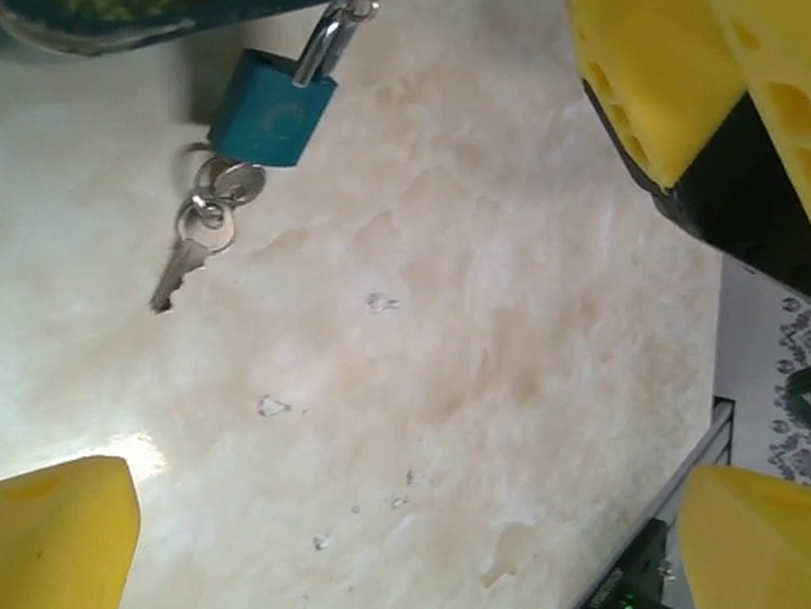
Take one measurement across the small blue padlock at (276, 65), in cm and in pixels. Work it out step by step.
True size ≈ 2.2 cm
Opposite edges: (246, 50), (333, 94)
Size in pixels = sqrt((333 - 246)^2 + (94 - 50)^2) = 97 px
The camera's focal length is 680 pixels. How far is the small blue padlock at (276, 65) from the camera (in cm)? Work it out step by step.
Depth = focal length * true size / size in pixels = 680 * 2.2 / 97 = 15.4 cm
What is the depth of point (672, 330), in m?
0.482
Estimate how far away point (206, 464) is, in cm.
17.8
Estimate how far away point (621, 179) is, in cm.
37.8
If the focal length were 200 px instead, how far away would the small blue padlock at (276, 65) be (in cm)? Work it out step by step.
Depth = focal length * true size / size in pixels = 200 * 2.2 / 97 = 4.5 cm
